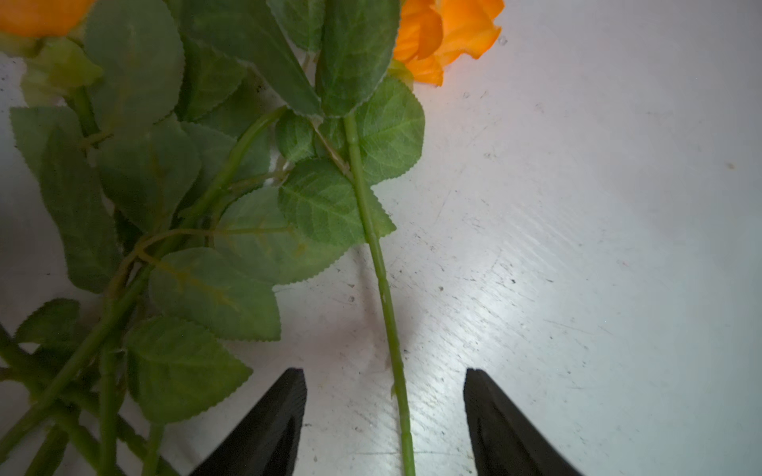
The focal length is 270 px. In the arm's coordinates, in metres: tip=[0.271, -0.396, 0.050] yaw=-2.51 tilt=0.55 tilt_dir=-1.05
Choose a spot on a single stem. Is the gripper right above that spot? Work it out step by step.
Single stem: pixel (381, 288)
Spot straight below the gripper: (377, 349)
Gap right in the image: about 0.001 m
Gap up in the image: about 0.029 m
Image right, in the arm's axes = (cos(yaw), sin(yaw)) = (cos(-2.51), sin(-2.51)) = (-0.807, -0.590)
Image up, in the arm's axes = (-sin(yaw), cos(yaw)) = (0.590, -0.807)
Move = gap right * image right + gap up * image up = 0.001 * (-0.807, -0.590) + 0.029 * (0.590, -0.807) = (0.016, -0.024) m
Goal = tip + move = (0.271, -0.396) + (0.016, -0.024) = (0.287, -0.420) m
Length of the move = sqrt(0.016^2 + (-0.024)^2) = 0.029 m
Lined up (within 0.02 m)? 0.029 >= 0.02, so no
